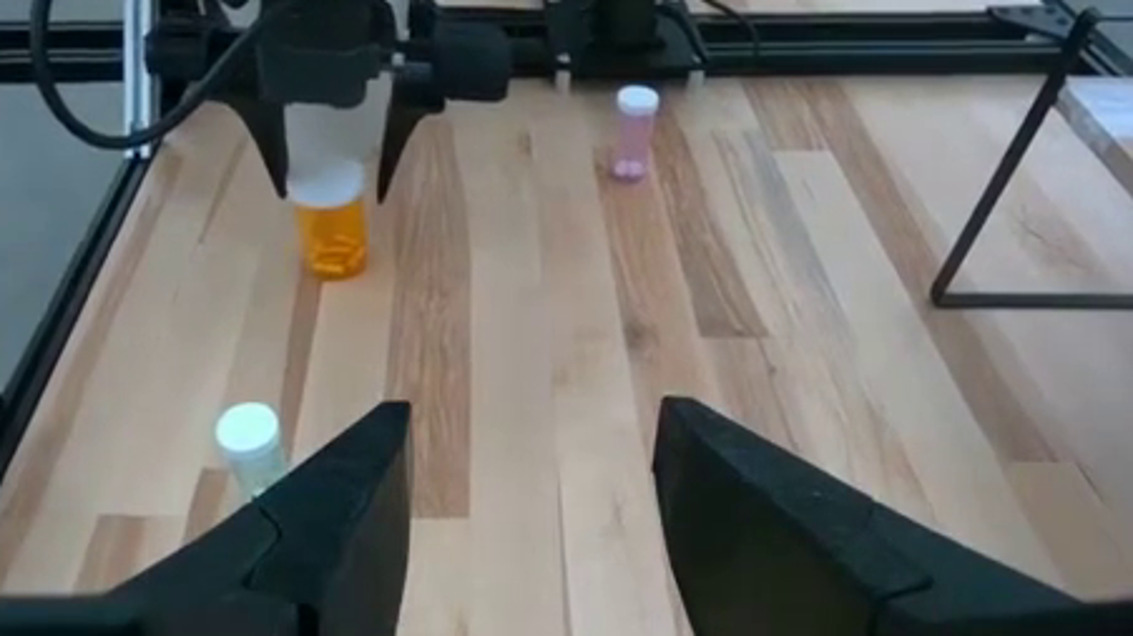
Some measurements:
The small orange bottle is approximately 3.7 cm in width.
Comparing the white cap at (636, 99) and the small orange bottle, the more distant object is the white cap.
